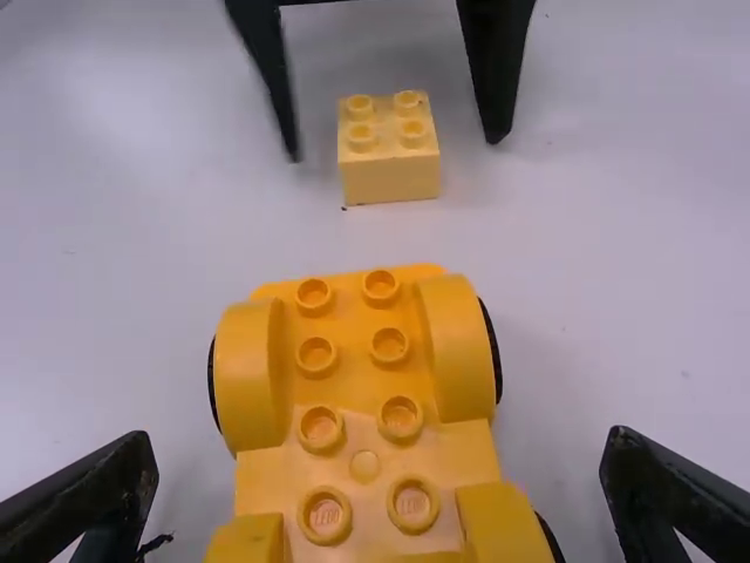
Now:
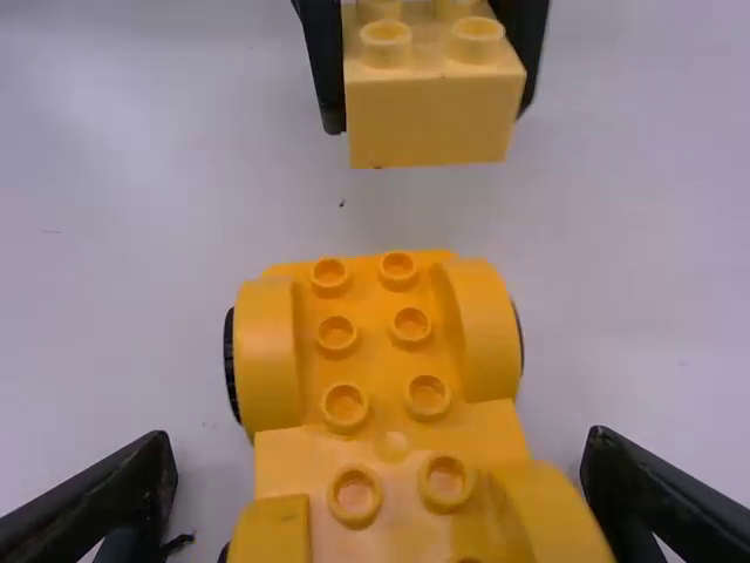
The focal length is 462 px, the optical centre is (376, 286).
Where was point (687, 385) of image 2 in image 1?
[696, 390]
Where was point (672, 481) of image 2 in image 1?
on the gripper
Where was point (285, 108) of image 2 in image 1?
hidden
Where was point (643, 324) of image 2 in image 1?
[652, 323]
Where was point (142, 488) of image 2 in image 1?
on the gripper
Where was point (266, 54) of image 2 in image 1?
hidden
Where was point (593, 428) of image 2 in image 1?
on the gripper
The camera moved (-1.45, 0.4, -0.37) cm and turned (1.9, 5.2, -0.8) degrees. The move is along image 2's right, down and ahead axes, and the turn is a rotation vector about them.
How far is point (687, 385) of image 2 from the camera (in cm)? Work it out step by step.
Same point in image 1: (696, 390)
Lens distortion: small
With the camera's turn undone = (696, 390) rotated by (-1.9, -5.2, 0.8) degrees = (638, 404)
Shift in x = 638 − 687 = -49 px
Pixels from centre = 638 − 376 = 262 px
Depth = (focal length × move right − pixels from centre × move ahead) / shift = (462 × (-1.45) − 262 × (-0.37)) / (-49) = (-669.9 − (-96.94)) / (-49) = -572.96 / (-49) = 11.7 cm
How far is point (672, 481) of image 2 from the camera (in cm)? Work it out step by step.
Same point in image 1: it moves with the camera, so can't triangulate
Estimated depth ≈ 6.8 cm
